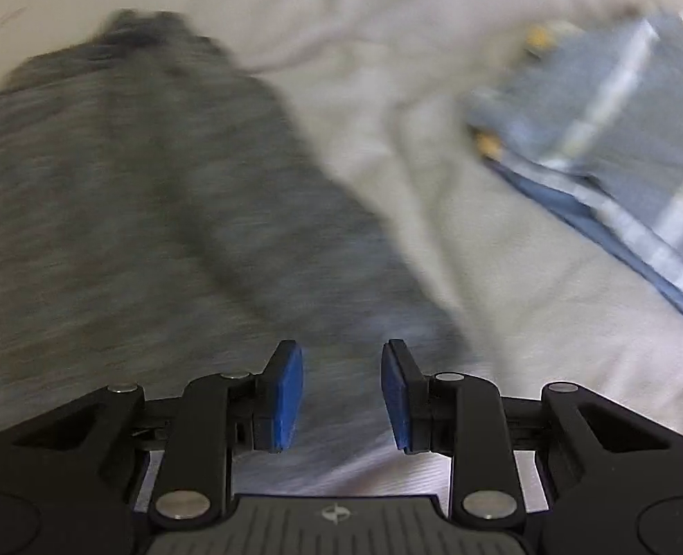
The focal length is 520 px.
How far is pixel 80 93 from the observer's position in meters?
0.290

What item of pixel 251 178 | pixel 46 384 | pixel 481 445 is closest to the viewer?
pixel 481 445

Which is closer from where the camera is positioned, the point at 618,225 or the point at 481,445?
the point at 481,445

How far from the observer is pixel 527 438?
8.8 centimetres

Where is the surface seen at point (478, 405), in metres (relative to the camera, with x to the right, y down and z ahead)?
(0.024, 0.023, 0.087)

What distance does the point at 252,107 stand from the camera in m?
0.245

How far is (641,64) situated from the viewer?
0.280 metres

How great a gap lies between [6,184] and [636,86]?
1.267ft

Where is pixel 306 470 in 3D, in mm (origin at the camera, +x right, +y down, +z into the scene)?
(-13, 71, 179)

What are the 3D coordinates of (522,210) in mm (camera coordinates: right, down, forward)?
(99, -36, 268)

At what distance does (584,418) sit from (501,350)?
0.497ft

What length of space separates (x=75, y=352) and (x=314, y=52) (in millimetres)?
263

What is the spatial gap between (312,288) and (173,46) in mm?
203

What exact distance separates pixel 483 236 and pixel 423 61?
153 mm

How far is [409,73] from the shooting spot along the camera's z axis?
331mm

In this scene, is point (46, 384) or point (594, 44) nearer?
point (46, 384)

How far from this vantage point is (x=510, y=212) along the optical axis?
0.877ft

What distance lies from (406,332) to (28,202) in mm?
202

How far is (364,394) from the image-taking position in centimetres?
19.1

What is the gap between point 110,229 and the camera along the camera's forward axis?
0.220 meters

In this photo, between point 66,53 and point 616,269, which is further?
point 66,53

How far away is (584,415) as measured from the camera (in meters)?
0.083

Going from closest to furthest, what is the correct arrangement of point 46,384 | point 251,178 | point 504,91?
point 46,384 → point 251,178 → point 504,91
